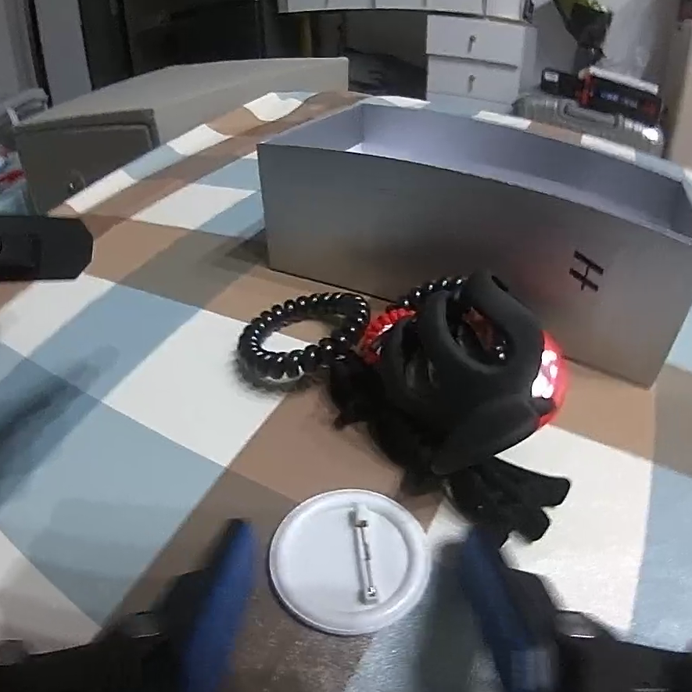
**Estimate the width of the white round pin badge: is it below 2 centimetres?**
No.

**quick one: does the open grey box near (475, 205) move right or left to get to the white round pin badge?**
Left.

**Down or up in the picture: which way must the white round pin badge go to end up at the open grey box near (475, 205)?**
Up.

